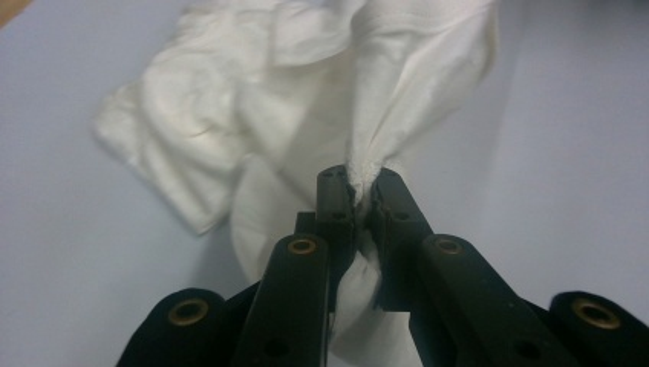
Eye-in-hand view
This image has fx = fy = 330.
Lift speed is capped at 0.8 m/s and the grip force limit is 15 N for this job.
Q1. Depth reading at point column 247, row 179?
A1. 19.8 centimeters

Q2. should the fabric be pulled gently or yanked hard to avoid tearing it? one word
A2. Gently

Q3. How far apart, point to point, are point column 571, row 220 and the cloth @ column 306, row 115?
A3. 18.1 centimeters

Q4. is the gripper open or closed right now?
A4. Closed, on the fabric

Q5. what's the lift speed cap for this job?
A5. 0.8 m/s

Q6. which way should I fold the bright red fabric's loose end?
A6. The fabric is white, not red

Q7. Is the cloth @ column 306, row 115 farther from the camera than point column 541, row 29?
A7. nope

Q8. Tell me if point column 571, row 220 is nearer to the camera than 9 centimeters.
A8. nope

